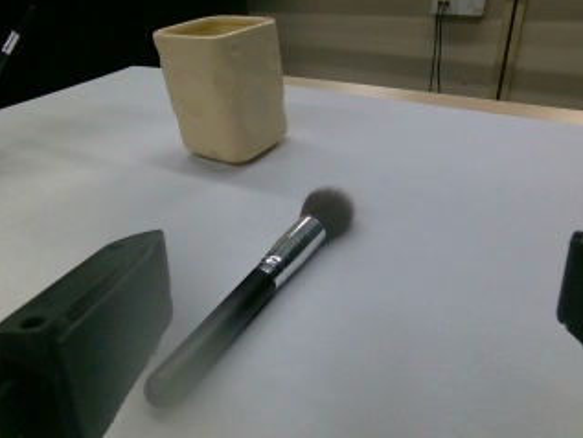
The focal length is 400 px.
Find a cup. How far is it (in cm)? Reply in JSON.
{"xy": [219, 56], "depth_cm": 29.6}
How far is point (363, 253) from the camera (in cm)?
24.9
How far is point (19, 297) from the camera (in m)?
0.23
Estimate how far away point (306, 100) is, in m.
0.48
